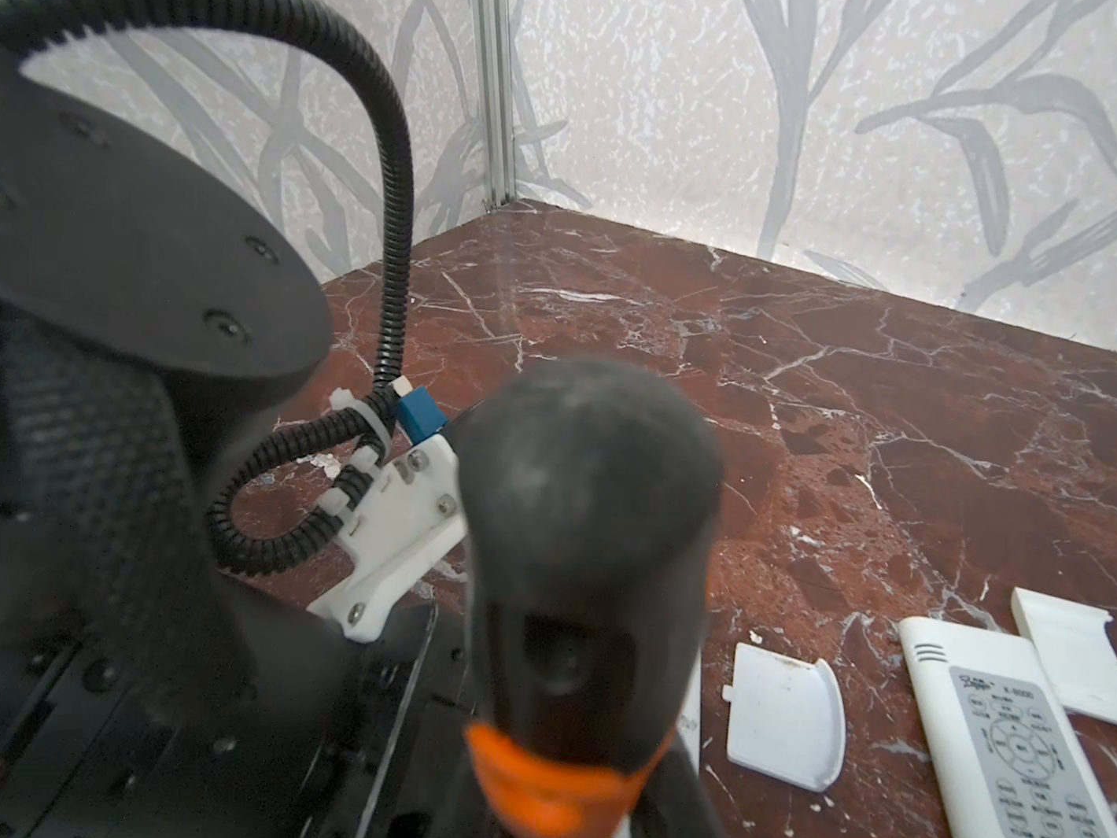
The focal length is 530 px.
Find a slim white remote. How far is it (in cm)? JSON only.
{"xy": [1023, 800], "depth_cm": 18.9}
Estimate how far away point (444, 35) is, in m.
0.646
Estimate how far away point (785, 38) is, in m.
0.520
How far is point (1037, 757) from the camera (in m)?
0.200
